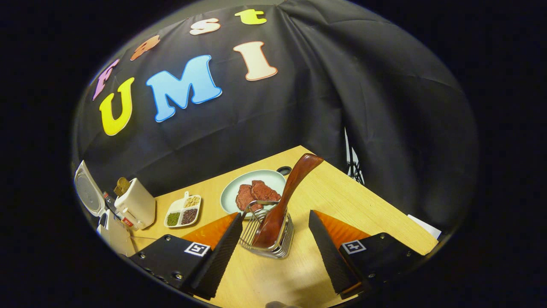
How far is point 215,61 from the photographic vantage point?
0.464 m

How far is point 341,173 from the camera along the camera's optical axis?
356 millimetres

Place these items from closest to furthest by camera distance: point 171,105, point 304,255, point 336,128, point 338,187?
point 304,255, point 338,187, point 171,105, point 336,128

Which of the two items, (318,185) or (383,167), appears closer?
(318,185)

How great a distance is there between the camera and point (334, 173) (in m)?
0.368

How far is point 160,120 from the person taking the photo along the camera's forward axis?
455 millimetres

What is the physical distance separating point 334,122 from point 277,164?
16.33 inches

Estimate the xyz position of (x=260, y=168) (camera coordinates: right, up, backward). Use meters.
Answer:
(-0.051, -0.048, -0.517)

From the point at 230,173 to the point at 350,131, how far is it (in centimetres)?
61.4

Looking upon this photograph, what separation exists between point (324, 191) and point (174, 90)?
75.1 centimetres

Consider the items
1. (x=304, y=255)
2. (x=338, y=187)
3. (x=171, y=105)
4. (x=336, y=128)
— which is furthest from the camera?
(x=336, y=128)

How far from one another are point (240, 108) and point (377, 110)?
2.026 feet

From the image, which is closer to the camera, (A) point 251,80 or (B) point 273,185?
(B) point 273,185

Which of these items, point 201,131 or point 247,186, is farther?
point 201,131

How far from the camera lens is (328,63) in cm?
50.8

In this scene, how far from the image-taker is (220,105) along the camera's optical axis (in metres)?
0.549

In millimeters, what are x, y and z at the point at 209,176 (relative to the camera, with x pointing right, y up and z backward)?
(-323, -111, -625)

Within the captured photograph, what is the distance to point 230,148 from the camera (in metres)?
0.622

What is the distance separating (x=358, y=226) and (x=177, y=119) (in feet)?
2.483

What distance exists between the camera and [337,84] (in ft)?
1.751

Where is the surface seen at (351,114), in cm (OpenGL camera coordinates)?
(36.6, 22.9, -54.8)

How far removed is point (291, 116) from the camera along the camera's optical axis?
2.175ft

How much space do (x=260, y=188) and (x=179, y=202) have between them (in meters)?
0.329
